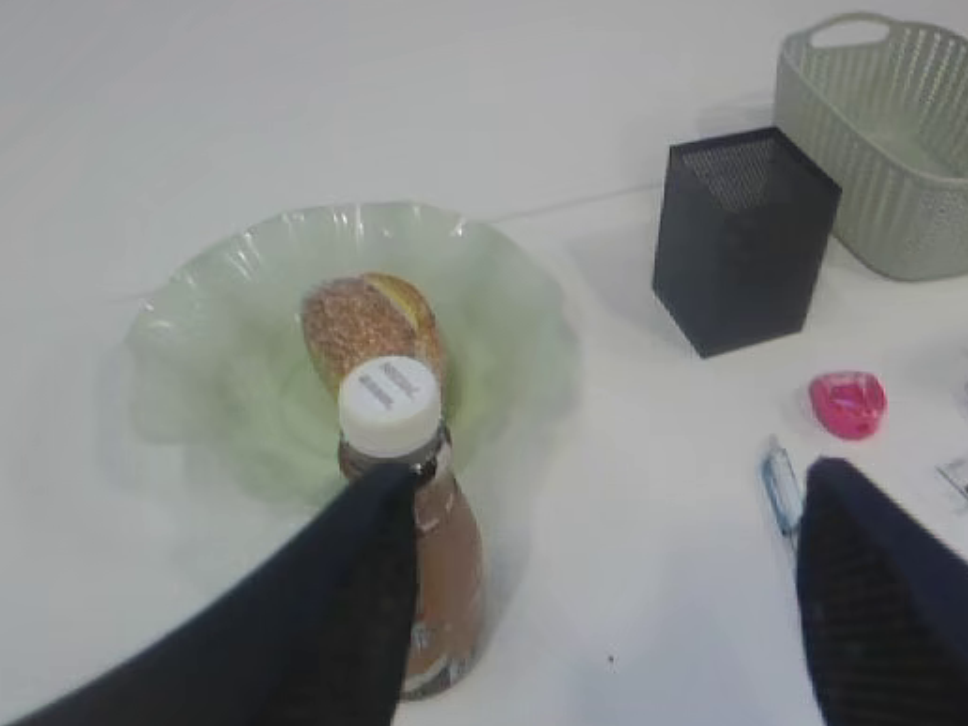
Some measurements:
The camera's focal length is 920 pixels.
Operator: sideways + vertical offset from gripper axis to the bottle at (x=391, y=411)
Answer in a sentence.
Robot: The gripper should go 6.6 cm left and 7.0 cm down.
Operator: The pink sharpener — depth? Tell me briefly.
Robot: Close to 50.5 cm.
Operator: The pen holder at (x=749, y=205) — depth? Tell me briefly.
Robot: Close to 52.5 cm.
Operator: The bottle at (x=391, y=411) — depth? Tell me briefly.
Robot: Close to 29.2 cm.
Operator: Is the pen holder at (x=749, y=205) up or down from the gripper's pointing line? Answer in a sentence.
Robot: The gripper should go down.
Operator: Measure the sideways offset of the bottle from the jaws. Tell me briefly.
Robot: About 6.6 cm left.
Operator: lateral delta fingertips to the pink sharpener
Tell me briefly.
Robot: Something like 13.5 cm right.
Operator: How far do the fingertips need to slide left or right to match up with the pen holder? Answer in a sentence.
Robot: My estimate is 8.6 cm right.
